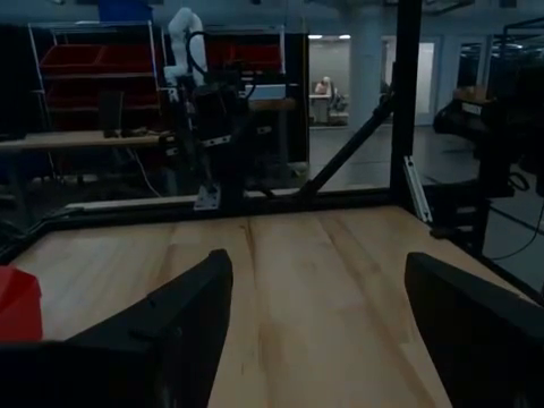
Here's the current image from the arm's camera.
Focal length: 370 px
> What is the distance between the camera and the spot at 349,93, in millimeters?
approximately 4419 mm
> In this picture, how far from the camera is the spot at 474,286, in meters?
approximately 0.079 m
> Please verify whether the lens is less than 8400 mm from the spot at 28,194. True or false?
true
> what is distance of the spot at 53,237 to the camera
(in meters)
approximately 0.699 m
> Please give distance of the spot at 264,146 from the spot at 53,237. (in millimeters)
approximately 429 mm
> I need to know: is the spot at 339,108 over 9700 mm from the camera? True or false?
false
